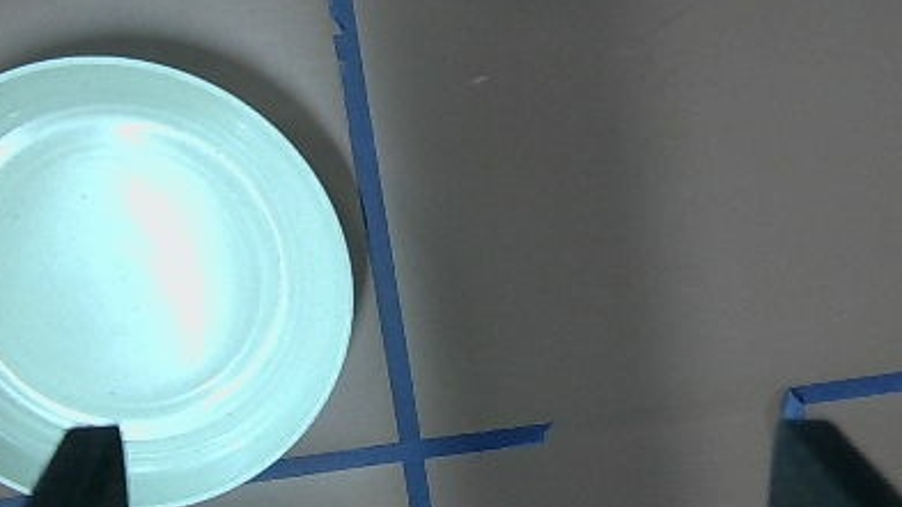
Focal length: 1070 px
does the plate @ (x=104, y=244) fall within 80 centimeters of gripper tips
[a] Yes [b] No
a
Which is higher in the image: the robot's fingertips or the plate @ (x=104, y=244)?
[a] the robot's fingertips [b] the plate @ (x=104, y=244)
b
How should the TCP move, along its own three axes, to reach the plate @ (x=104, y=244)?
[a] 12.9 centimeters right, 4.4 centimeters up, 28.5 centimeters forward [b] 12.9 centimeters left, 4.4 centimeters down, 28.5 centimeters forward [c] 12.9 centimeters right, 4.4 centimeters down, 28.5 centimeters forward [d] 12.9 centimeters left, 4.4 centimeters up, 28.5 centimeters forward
b
